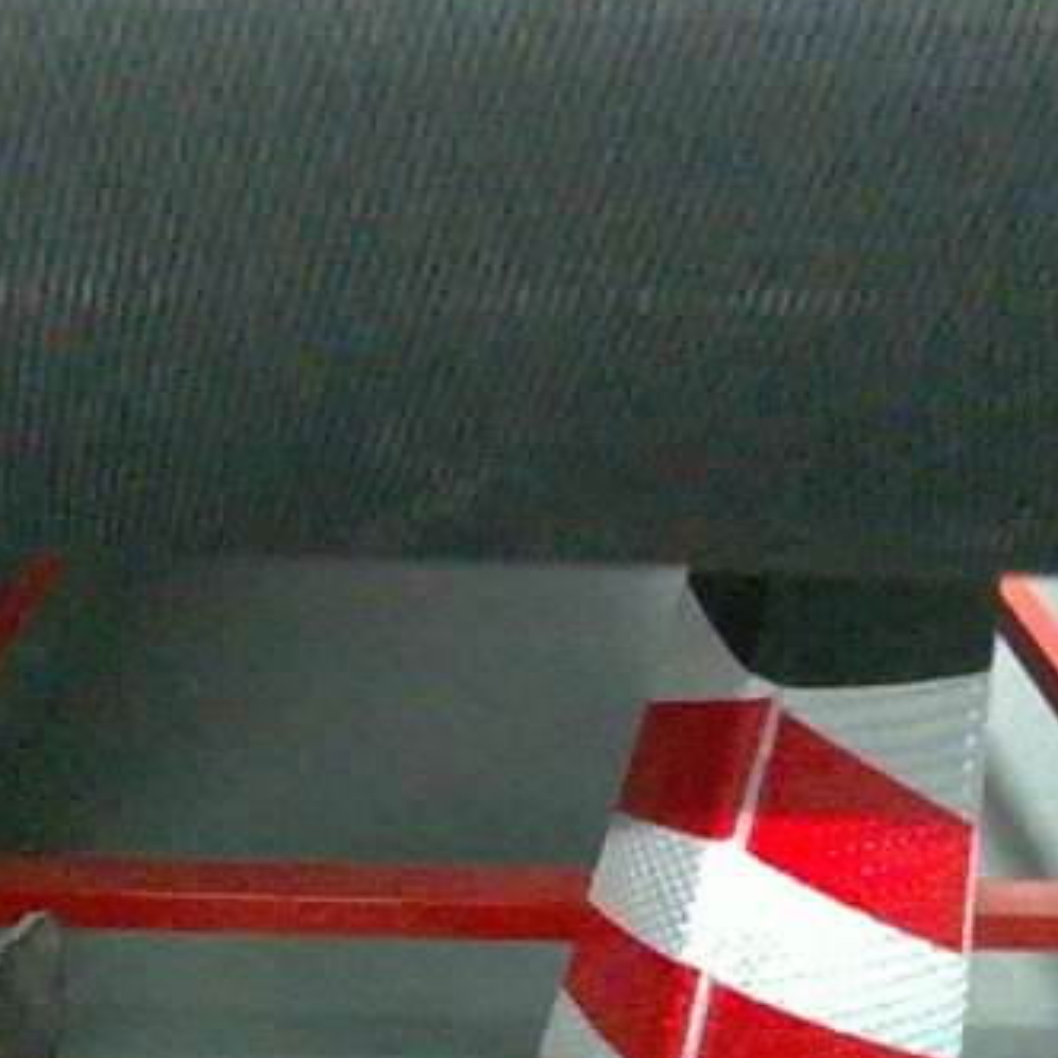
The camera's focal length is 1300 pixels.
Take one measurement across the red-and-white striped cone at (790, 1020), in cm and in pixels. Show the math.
True size ≈ 21.0 cm
Opposite edges: (558, 1004), (959, 1032)
Apparent size = √((959 - 558)² + (1032 - 1004)²) = 402 px
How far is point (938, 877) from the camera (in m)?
0.551
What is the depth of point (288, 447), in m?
0.116
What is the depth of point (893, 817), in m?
0.532
